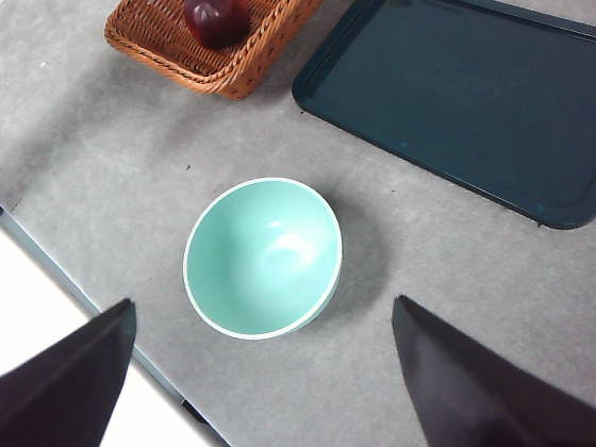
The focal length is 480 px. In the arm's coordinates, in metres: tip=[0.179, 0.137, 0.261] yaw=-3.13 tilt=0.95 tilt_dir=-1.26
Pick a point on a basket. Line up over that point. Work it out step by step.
Basket: at (266, 23)
Where the gripper would land: (400, 412)
Gap right in the image: about -0.063 m
Gap up in the image: about 0.306 m
Image right, in the arm's axes = (cos(yaw), sin(yaw)) = (cos(-3.13), sin(-3.13)) = (-1.000, -0.012)
Image up, in the arm's axes = (-sin(yaw), cos(yaw)) = (0.012, -1.000)
Move = gap right * image right + gap up * image up = -0.063 * (-1.000, -0.012) + 0.306 * (0.012, -1.000) = (0.067, -0.305) m
Goal = tip + move = (0.179, 0.137) + (0.067, -0.305) = (0.246, -0.168) m
Distance to move = sqrt(0.067^2 + (-0.305)^2) = 0.312 m
Already lined up (within 0.02 m)? 0.312 >= 0.02, so no
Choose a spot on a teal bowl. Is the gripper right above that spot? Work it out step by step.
Teal bowl: at (264, 255)
Where the gripper would land: (400, 412)
Gap right in the image: about -0.091 m
Gap up in the image: about 0.117 m
Image right, in the arm's axes = (cos(yaw), sin(yaw)) = (cos(-3.13), sin(-3.13)) = (-1.000, -0.012)
Image up, in the arm's axes = (-sin(yaw), cos(yaw)) = (0.012, -1.000)
Move = gap right * image right + gap up * image up = -0.091 * (-1.000, -0.012) + 0.117 * (0.012, -1.000) = (0.092, -0.116) m
Goal = tip + move = (0.179, 0.137) + (0.092, -0.116) = (0.271, 0.021) m
Distance to move = sqrt(0.092^2 + (-0.116)^2) = 0.148 m
Lined up (within 0.02 m)? 0.148 >= 0.02, so no
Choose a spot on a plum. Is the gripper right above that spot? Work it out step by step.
Plum: at (215, 12)
Where the gripper would land: (400, 412)
Gap right in the image: about -0.118 m
Gap up in the image: about 0.350 m
Image right, in the arm's axes = (cos(yaw), sin(yaw)) = (cos(-3.13), sin(-3.13)) = (-1.000, -0.012)
Image up, in the arm's axes = (-sin(yaw), cos(yaw)) = (0.012, -1.000)
Move = gap right * image right + gap up * image up = -0.118 * (-1.000, -0.012) + 0.350 * (0.012, -1.000) = (0.122, -0.349) m
Goal = tip + move = (0.179, 0.137) + (0.122, -0.349) = (0.301, -0.212) m
Distance to move = sqrt(0.122^2 + (-0.349)^2) = 0.370 m
Lined up (within 0.02 m)? 0.370 >= 0.02, so no
